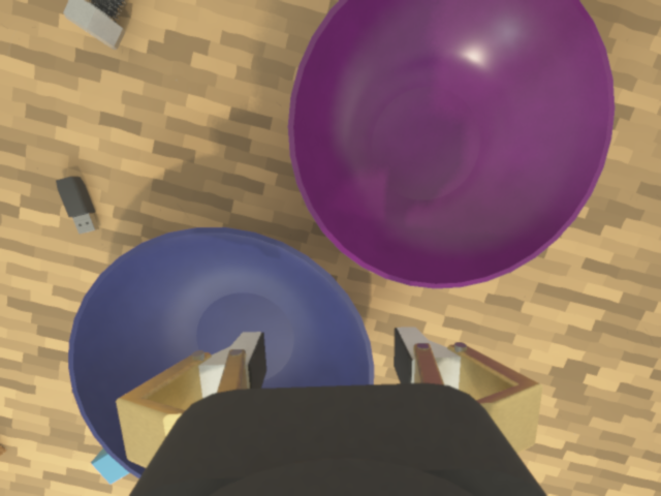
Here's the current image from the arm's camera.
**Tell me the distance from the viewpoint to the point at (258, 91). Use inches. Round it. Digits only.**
8

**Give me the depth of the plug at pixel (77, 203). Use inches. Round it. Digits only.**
8

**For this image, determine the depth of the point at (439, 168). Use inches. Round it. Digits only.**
8

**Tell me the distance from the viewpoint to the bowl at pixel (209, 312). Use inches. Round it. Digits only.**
9

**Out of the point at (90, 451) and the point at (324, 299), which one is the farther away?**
point at (90, 451)

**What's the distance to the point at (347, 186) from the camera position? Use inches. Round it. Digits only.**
8

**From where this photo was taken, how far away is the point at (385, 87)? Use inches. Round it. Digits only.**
8

